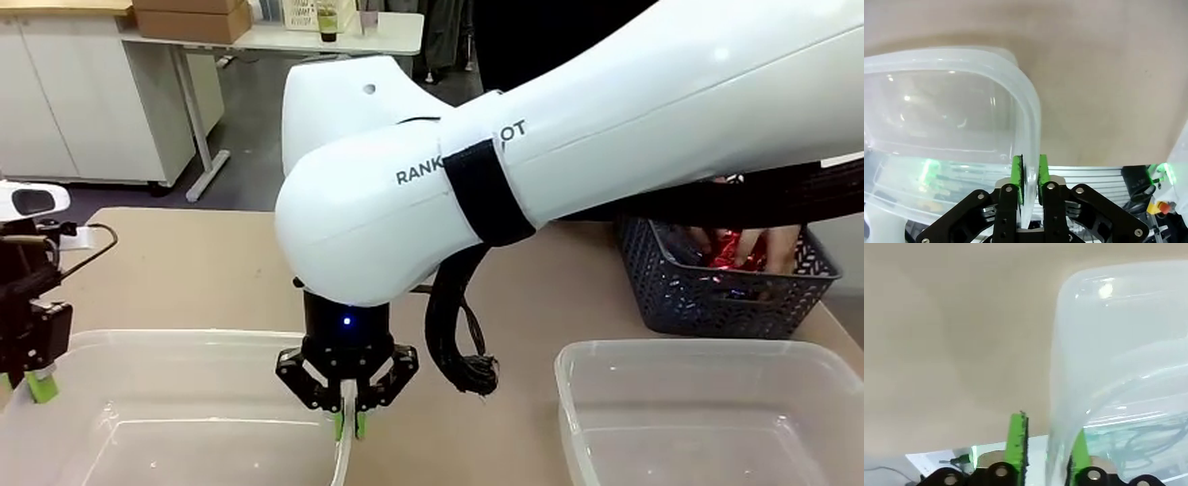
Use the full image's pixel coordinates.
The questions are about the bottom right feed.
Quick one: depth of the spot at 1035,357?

That's 8.9 inches.

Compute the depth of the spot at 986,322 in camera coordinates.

I'd say 7.8 inches.

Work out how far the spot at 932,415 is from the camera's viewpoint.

The spot at 932,415 sits about 9.9 inches away.

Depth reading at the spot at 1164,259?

That's 7.1 inches.

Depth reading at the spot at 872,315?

Estimated at 7.1 inches.

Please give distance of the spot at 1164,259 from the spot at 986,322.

Straight line: 4.6 inches.

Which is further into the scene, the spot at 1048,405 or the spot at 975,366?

It would be the spot at 1048,405.

